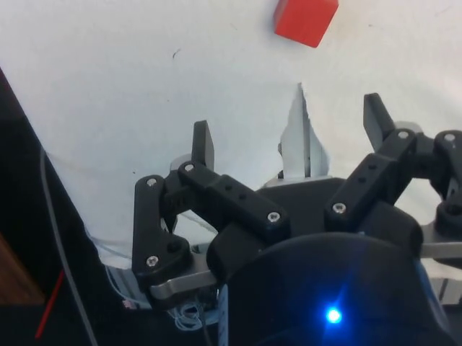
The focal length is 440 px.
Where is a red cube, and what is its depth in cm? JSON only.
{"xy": [302, 21], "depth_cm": 44.1}
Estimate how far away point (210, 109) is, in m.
0.580
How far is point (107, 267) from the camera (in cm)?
84.8
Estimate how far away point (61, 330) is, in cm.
96.8
